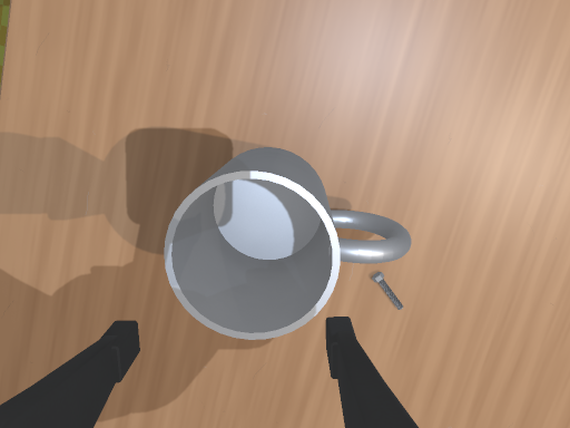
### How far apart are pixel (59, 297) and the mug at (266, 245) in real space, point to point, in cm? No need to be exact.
14cm

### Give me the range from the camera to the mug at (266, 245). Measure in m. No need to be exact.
0.29m

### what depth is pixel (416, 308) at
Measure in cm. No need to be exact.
30cm

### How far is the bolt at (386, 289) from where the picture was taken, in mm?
295mm

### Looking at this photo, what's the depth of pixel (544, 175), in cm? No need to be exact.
28cm

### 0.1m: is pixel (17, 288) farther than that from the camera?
yes

